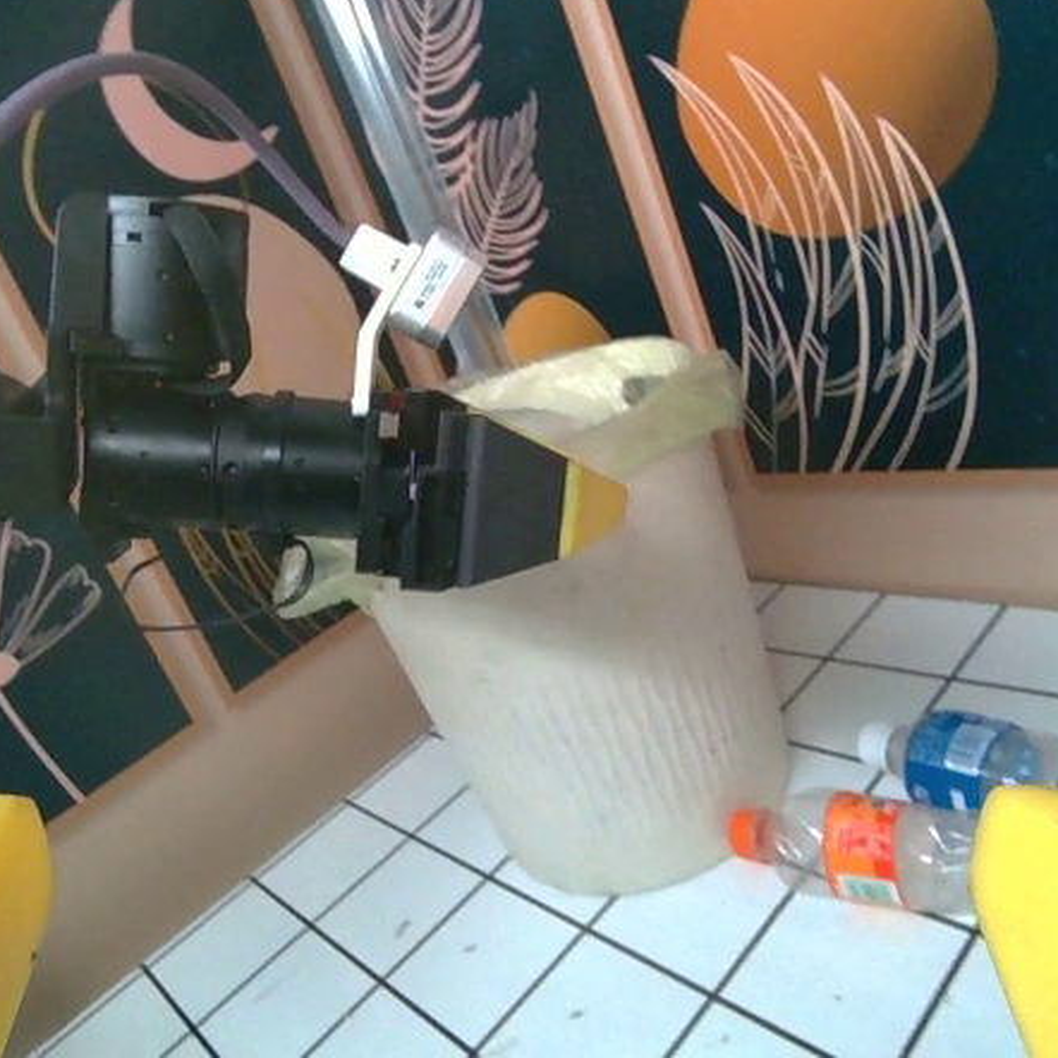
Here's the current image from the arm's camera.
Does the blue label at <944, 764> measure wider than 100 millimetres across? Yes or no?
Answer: no
